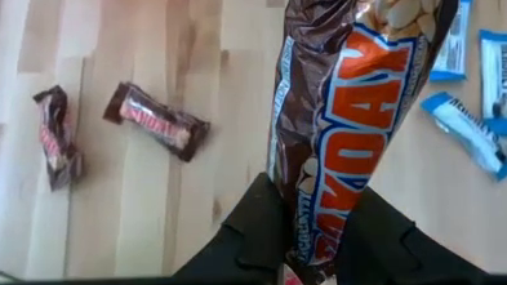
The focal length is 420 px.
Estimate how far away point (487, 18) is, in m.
0.382
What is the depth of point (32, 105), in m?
0.423
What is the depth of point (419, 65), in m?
0.068
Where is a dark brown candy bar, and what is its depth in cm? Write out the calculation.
Location: (174, 127)
Endpoints: (111, 98), (199, 144)
Span in pixels = √((199 - 111)² + (144 - 98)²) = 99 px
Real span ≈ 9.4 cm
Distance from the camera = focal length × real span / span in pixels = 420 × 9.4 / 99 = 39.9 cm
